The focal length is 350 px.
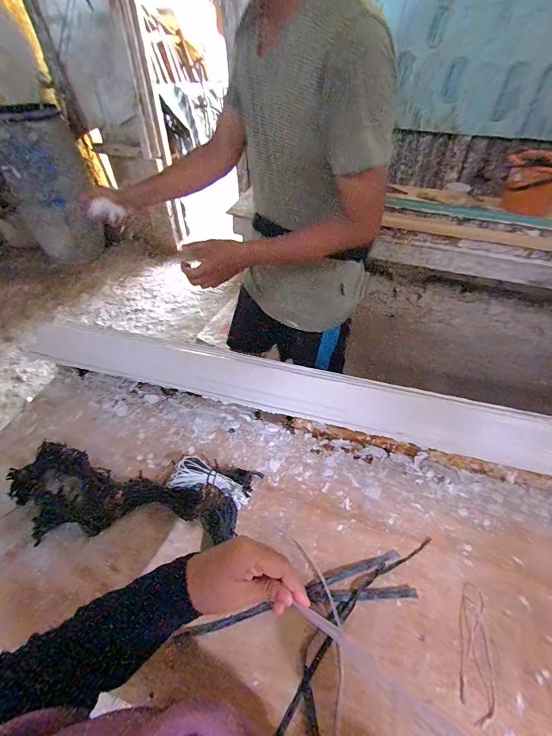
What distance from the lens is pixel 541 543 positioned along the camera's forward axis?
0.559 metres

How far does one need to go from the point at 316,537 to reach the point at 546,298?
6.817ft

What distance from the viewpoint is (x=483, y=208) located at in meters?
1.434

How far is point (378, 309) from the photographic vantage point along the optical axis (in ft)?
7.044

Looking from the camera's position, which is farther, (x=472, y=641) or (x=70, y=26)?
(x=70, y=26)

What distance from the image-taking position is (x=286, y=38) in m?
0.615

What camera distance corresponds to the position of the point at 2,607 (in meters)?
0.505

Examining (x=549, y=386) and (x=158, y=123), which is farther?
(x=158, y=123)

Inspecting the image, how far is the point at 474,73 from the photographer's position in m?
1.523

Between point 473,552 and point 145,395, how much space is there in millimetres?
660

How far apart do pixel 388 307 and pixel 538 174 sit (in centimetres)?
97.8

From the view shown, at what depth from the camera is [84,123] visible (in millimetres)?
2136

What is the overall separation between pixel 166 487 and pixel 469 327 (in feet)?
6.824

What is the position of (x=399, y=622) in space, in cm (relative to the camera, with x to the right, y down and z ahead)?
(17.1, 35.0, 48.3)

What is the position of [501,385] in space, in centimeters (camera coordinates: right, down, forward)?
(133.7, 10.2, 207.0)

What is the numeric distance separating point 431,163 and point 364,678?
208.1cm

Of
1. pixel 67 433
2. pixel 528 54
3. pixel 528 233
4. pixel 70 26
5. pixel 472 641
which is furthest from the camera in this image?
pixel 70 26

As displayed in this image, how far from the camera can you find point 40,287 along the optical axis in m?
2.104

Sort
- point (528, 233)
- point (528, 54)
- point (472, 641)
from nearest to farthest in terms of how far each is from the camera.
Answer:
point (472, 641), point (528, 233), point (528, 54)

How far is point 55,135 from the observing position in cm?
221.2

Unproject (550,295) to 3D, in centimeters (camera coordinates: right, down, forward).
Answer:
(149.7, -39.8, 190.4)

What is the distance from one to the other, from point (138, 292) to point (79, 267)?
1.279 feet

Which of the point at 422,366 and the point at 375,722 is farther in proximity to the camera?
the point at 422,366
